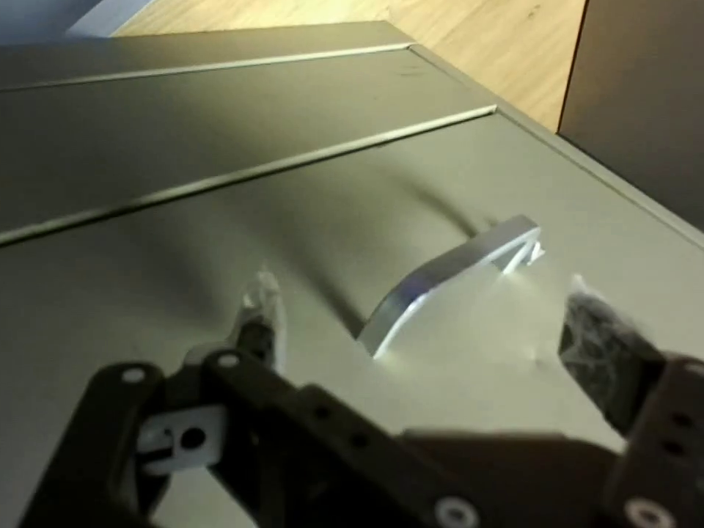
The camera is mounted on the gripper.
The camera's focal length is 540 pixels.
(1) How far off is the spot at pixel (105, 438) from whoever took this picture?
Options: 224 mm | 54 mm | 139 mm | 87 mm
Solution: 87 mm
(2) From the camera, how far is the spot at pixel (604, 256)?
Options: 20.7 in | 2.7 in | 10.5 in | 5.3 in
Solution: 10.5 in
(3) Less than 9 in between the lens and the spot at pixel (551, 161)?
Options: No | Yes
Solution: No
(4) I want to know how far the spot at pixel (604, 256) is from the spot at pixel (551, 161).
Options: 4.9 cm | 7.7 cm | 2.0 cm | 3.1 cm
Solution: 7.7 cm
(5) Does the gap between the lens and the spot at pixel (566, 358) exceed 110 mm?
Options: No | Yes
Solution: Yes
